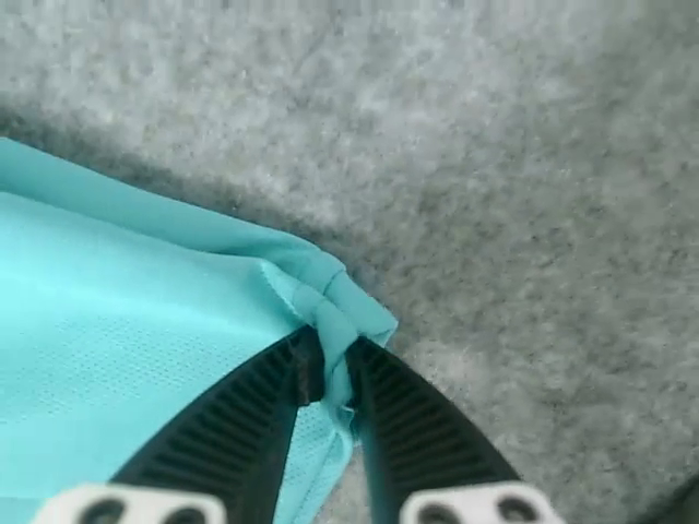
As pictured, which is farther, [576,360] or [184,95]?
[576,360]

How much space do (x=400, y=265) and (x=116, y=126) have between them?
0.274 ft

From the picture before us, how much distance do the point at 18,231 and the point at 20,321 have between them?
0.080ft

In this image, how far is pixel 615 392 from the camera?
0.501 feet

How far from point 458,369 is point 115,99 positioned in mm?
120

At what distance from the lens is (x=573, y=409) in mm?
154

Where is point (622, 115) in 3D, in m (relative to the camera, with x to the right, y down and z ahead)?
(0.069, -0.039, 0.130)

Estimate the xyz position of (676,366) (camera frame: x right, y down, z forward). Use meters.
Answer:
(0.097, 0.032, 0.151)

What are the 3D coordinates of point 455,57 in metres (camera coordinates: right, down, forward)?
(0.024, -0.052, 0.125)

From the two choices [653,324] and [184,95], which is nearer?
[184,95]

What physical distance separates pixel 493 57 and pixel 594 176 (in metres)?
0.042

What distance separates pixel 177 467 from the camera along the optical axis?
82 millimetres

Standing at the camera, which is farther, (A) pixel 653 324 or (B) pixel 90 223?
(A) pixel 653 324

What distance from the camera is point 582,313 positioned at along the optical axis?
0.476 feet

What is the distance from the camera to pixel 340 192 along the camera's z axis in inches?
5.27

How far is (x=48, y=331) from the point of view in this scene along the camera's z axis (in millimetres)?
126

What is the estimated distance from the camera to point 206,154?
0.427 ft

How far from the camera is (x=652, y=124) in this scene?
131 millimetres

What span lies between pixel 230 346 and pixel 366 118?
7.1 cm

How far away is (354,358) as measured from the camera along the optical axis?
11.9cm
